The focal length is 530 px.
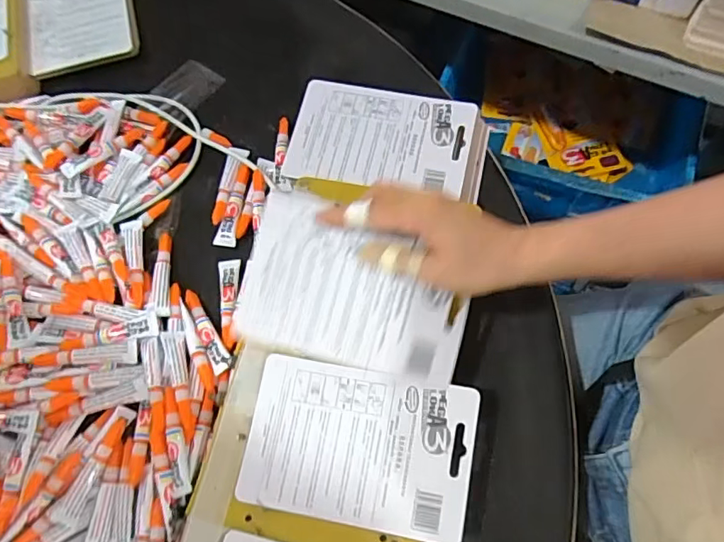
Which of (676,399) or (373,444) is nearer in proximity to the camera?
(676,399)

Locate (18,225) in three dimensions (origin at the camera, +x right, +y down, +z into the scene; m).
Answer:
(-0.323, -0.041, 0.508)

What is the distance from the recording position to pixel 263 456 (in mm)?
386

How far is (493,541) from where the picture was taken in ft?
1.271

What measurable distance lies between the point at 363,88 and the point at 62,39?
353 millimetres

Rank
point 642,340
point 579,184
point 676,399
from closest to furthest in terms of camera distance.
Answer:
point 676,399
point 642,340
point 579,184

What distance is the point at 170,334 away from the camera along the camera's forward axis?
45.5 centimetres

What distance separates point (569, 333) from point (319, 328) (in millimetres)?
262

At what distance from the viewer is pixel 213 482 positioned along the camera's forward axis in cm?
38.2

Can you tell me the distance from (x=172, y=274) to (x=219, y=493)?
0.208 meters

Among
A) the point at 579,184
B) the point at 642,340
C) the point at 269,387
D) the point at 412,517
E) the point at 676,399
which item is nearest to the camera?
the point at 676,399

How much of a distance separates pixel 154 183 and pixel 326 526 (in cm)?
35.7

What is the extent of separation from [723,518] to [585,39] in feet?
1.584

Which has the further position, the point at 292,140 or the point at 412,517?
the point at 292,140

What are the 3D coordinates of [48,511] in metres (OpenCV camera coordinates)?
(-0.248, 0.190, 0.407)

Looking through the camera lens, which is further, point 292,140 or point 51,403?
point 292,140

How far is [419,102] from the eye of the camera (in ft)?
1.693

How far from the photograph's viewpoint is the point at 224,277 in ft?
1.578

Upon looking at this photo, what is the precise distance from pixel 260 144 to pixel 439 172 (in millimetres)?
187

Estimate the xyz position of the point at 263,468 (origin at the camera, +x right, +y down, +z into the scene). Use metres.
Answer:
(-0.073, 0.147, 0.382)

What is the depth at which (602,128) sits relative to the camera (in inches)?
32.77

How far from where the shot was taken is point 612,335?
49.8 centimetres

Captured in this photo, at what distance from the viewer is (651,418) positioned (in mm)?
305
